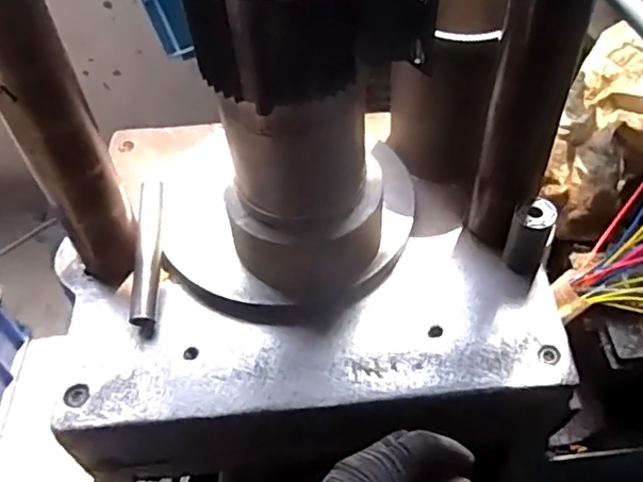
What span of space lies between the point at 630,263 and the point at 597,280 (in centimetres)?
3.9

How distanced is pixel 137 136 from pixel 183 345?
303 millimetres

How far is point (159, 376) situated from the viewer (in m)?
0.594

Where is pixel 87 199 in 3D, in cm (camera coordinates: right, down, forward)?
(-20.8, -3.7, 60.0)

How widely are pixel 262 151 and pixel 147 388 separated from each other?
238 millimetres

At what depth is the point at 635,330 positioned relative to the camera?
69.2 centimetres

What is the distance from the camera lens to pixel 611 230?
72.9 cm

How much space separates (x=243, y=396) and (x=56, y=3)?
829 millimetres

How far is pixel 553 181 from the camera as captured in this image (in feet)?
2.629

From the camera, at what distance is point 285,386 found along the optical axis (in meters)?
0.579

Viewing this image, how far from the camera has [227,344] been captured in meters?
0.614

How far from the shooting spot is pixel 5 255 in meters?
1.283

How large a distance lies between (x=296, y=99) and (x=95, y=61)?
83.2 cm

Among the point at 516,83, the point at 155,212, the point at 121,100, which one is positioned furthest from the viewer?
the point at 121,100

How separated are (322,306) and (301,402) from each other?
9.6cm

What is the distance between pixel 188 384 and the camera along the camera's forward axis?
586mm

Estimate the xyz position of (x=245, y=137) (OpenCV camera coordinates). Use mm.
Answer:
(-59, -80, 515)

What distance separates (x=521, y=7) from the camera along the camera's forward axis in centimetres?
48.5

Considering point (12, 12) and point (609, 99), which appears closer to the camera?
point (12, 12)

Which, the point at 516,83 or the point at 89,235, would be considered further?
the point at 89,235

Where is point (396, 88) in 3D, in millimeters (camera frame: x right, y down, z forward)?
(80, -163, 696)

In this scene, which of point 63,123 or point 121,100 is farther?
point 121,100

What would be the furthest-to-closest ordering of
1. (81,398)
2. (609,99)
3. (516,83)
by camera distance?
(609,99) → (81,398) → (516,83)
